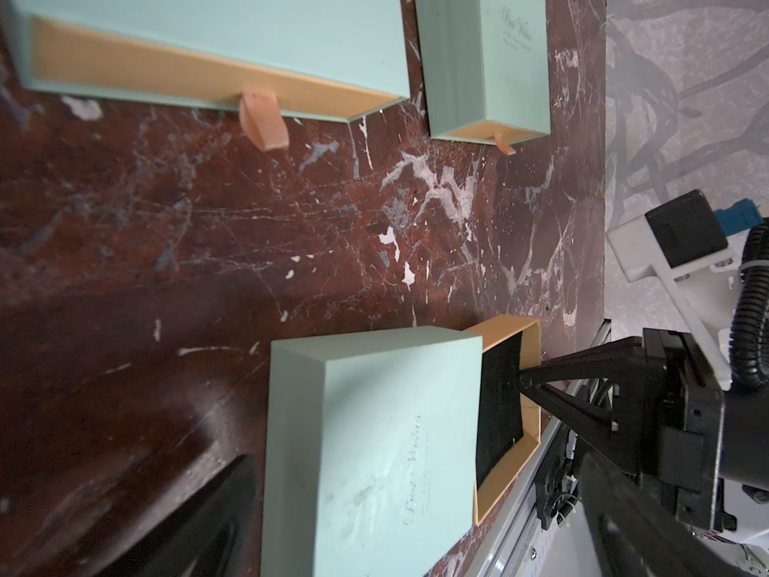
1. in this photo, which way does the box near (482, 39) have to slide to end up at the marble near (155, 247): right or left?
left
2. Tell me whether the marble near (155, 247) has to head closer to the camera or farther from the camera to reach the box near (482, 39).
farther
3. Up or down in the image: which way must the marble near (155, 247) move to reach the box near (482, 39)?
up
